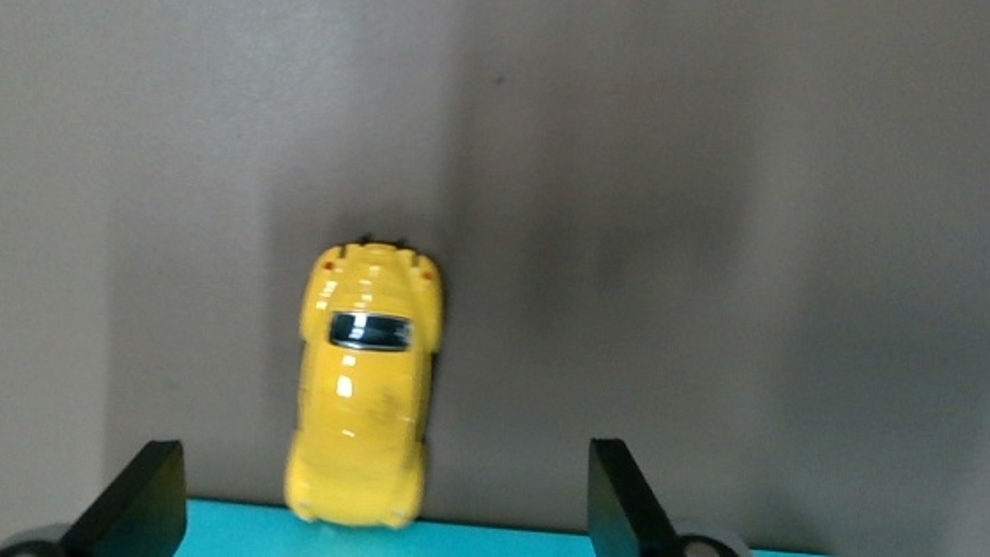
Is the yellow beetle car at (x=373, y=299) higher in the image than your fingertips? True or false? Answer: True
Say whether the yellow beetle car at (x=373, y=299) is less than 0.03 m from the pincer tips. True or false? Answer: False
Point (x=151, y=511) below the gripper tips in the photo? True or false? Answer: True
